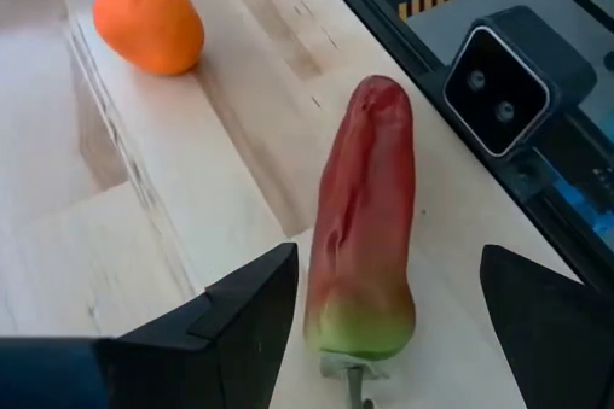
Question: lateral offset of the orange fruit at (148,23) from the gripper fingers? Report lengths in cm.
Answer: left 9.9

Question: how far forward must the claw go to be level with the orange fruit at (148,23)
Report lengths in cm.
Answer: 7.9

Question: How big a vertical shift, in the tool frame, aims the gripper at the orange fruit at (148,23)? Report lengths in cm.
Answer: up 6.8

